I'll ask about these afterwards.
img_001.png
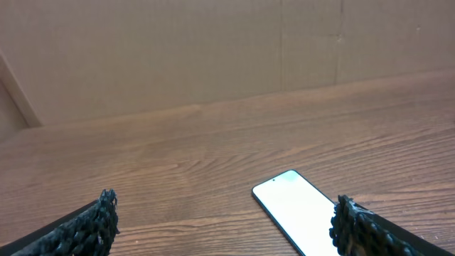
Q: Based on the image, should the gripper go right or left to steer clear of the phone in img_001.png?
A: left
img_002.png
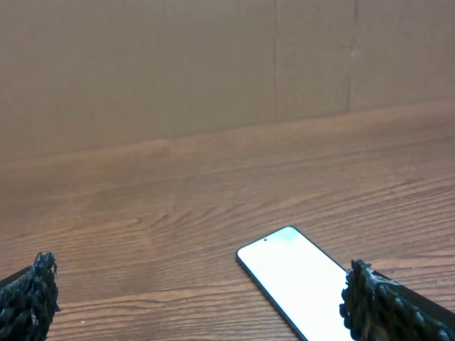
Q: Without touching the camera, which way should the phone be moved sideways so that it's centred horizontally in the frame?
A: left
